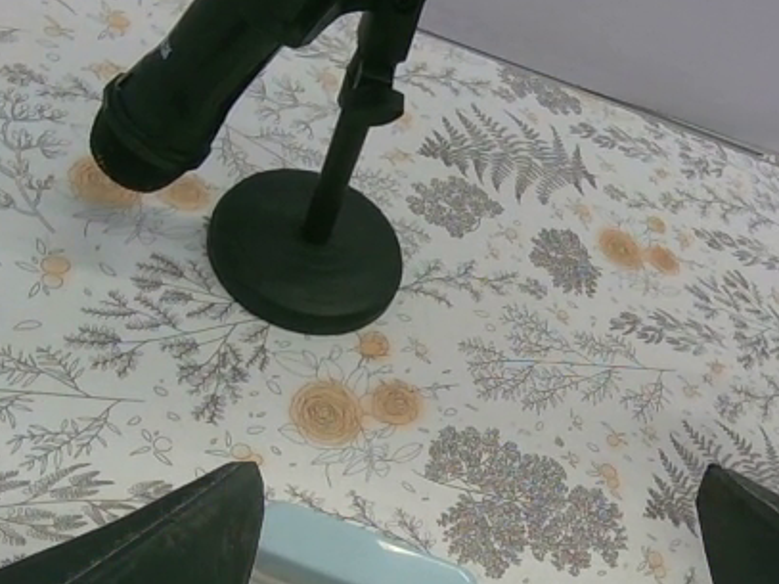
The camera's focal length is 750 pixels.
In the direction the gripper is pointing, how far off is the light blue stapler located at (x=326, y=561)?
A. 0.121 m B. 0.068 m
B. 0.068 m
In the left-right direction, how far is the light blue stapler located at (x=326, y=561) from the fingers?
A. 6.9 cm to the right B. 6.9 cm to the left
B. 6.9 cm to the left
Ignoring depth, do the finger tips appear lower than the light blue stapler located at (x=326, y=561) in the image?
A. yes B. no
B. no
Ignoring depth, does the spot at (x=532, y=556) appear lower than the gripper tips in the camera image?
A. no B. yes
B. yes
